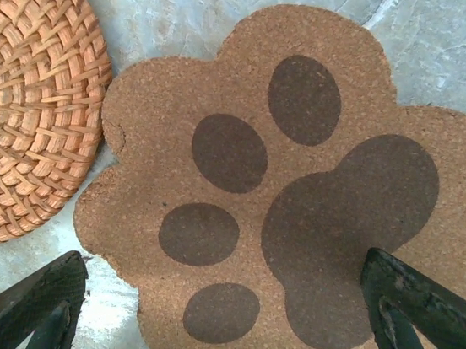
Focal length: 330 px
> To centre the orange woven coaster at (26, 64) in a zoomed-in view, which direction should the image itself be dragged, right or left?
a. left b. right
b. right
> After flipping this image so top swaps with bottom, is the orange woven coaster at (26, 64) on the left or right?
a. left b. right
a. left
